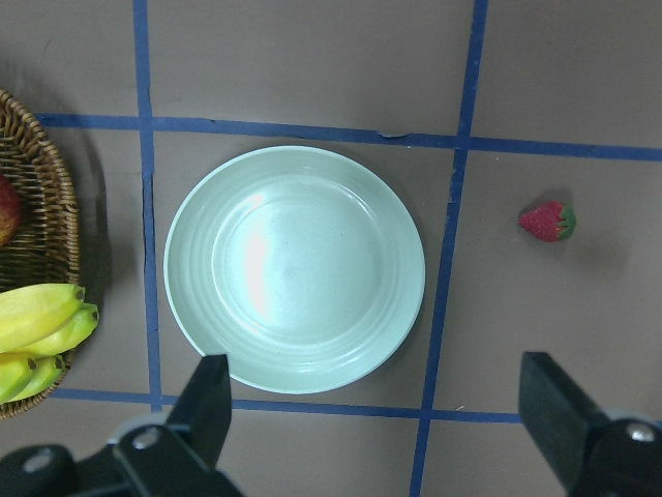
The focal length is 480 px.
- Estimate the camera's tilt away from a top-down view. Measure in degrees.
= 16
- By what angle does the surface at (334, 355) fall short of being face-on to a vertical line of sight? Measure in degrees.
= 21
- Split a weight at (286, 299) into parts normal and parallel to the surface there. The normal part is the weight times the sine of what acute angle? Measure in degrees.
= 89
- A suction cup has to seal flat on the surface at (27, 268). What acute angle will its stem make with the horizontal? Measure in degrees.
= 87
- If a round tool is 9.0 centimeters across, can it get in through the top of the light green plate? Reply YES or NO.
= YES.
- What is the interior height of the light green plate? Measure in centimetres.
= 1.8
